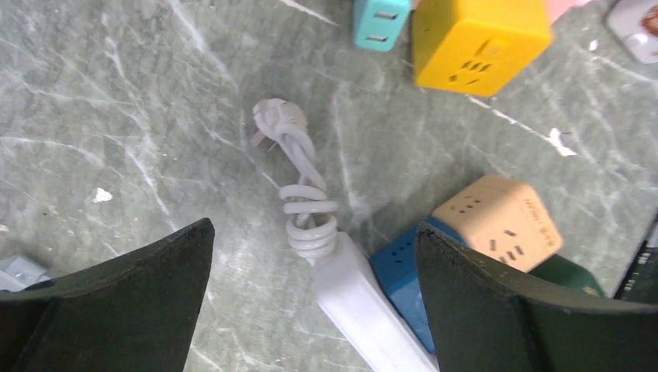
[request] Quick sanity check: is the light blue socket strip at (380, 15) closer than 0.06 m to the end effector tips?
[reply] no
